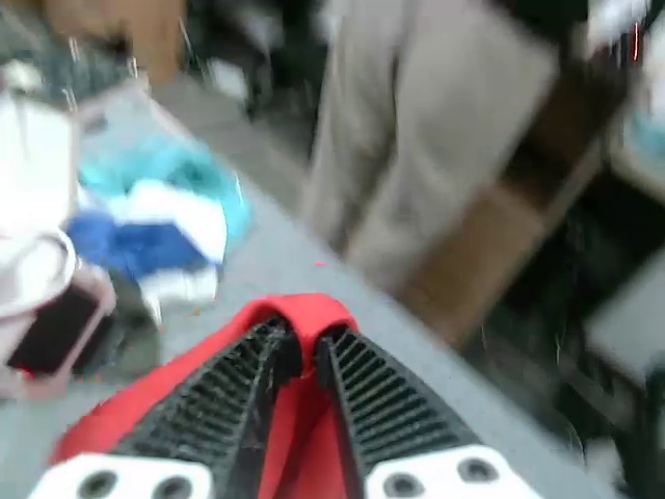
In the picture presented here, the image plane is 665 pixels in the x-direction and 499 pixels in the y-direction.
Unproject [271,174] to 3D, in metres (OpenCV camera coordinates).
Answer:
(-0.193, -0.243, 1.663)

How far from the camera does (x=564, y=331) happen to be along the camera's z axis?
58.40 inches

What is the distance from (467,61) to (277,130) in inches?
52.12

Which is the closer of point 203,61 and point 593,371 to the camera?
point 593,371

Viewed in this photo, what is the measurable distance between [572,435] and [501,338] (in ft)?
1.02

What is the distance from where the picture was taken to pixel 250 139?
1787 millimetres

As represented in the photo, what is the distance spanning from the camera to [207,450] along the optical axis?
0.08 meters

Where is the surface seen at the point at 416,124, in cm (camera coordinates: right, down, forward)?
(13.5, -17.8, 71.0)

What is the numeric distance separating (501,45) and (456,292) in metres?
0.68

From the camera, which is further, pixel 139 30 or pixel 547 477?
pixel 139 30

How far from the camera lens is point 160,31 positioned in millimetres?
1681

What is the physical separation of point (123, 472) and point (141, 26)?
5.982 feet

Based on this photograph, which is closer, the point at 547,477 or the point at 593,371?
the point at 547,477

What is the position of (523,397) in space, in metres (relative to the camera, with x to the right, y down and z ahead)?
(0.538, 0.423, 1.296)

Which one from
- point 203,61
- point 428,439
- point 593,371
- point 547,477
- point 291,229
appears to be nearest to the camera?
point 428,439

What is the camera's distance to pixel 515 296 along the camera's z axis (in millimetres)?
1501

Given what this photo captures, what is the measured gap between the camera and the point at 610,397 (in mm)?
1364

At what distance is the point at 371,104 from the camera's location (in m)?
0.78

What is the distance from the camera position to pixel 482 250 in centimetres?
105.5

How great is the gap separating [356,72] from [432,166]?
7.68 inches

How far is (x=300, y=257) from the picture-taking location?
60.5 centimetres

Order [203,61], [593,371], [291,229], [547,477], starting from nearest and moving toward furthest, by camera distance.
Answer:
[547,477]
[291,229]
[593,371]
[203,61]

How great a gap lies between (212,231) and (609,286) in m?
1.21
